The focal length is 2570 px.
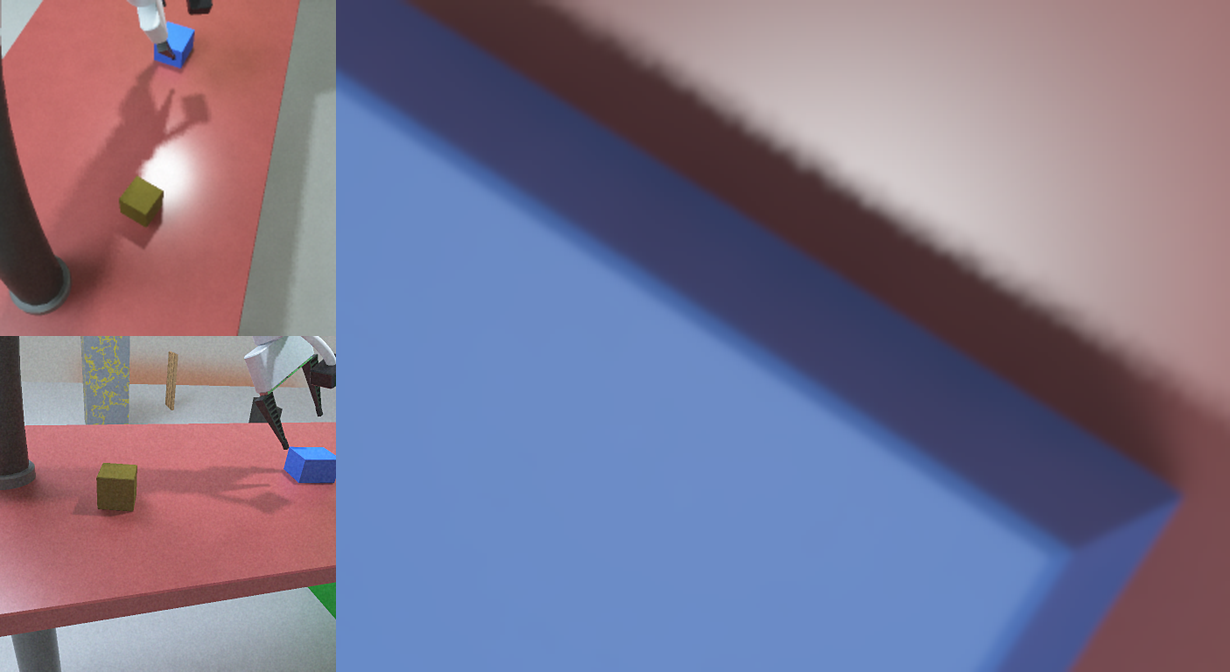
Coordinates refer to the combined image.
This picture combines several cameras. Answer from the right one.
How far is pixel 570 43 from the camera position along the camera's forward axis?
195mm

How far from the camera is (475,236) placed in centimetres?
14.7

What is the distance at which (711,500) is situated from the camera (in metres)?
0.143

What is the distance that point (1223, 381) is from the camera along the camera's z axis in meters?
0.182
